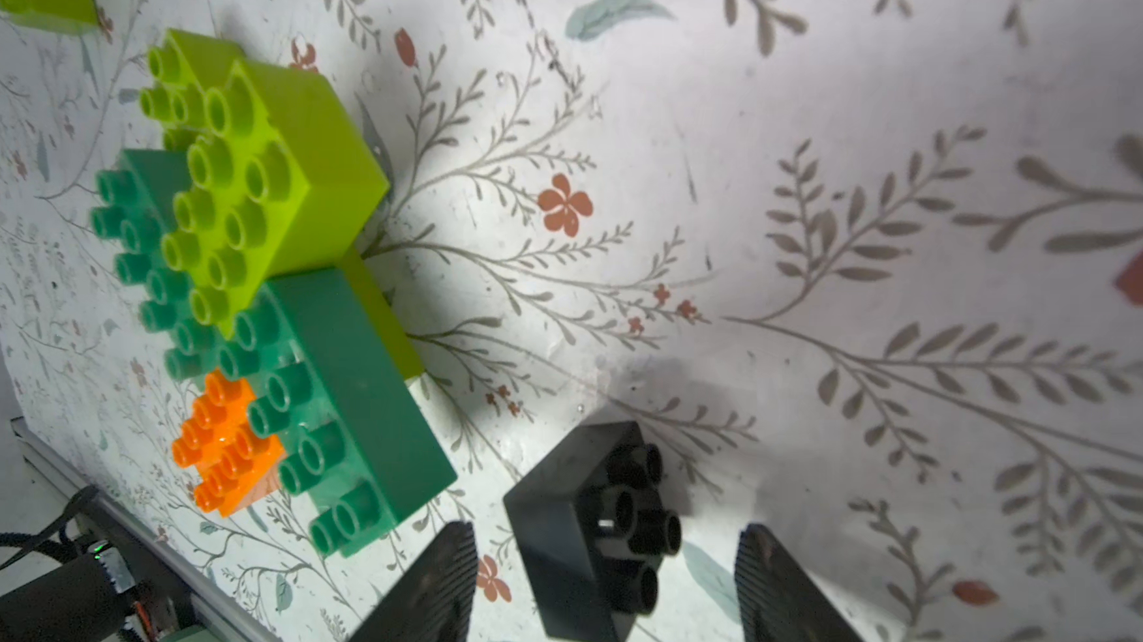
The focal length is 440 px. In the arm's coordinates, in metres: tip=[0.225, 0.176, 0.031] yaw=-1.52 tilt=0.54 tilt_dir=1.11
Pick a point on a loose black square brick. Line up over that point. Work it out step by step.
Loose black square brick: at (595, 541)
Spot straight below the gripper: (608, 551)
Error right in the picture ≈ 0.003 m
Error up in the picture ≈ 0.011 m
Picture right, in the arm's axes = (cos(yaw), sin(yaw)) = (cos(-1.52), sin(-1.52)) = (0.051, -0.999)
Picture up, in the arm's axes = (-sin(yaw), cos(yaw)) = (0.999, 0.051)
Move = error right * picture right + error up * picture up = 0.003 * (0.051, -0.999) + 0.011 * (0.999, 0.051) = (0.011, -0.002) m
Target = tip + move = (0.225, 0.176) + (0.011, -0.002) = (0.236, 0.174) m
Length of the move = sqrt(0.011^2 + (-0.002)^2) = 0.011 m
Lined up before moving (within 0.02 m)? 0.011 < 0.02, so yes
